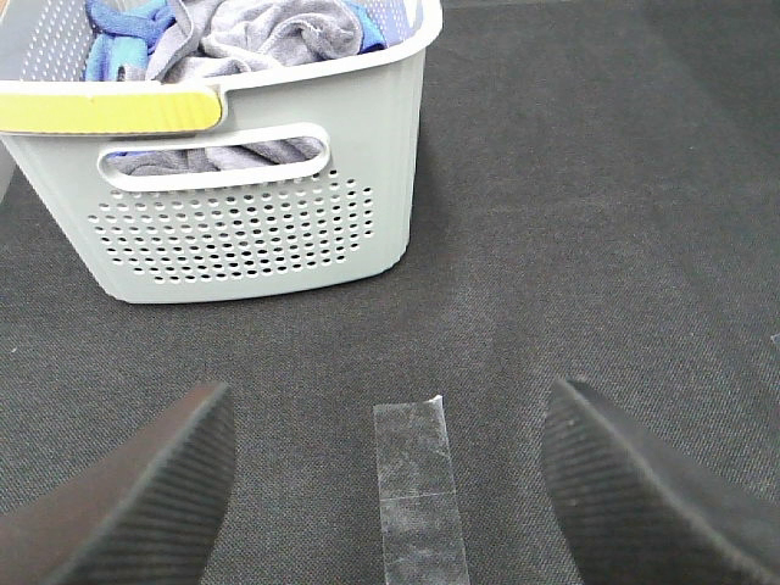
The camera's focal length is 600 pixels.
<question>How far does the TCP still need to travel forward to reach the level of the grey perforated basket located at (x=243, y=230)? In centimetres, please. Roughly is fine. Use a full sentence.</question>
<answer>Ignoring sideways offset, the grey perforated basket located at (x=243, y=230) is ahead of the fingertips along the gripper's pointing direction by 26 cm.</answer>
<question>gripper axis vs the grey perforated basket located at (x=243, y=230): inside 4.4 cm? Return a boolean.</question>
<answer>false</answer>
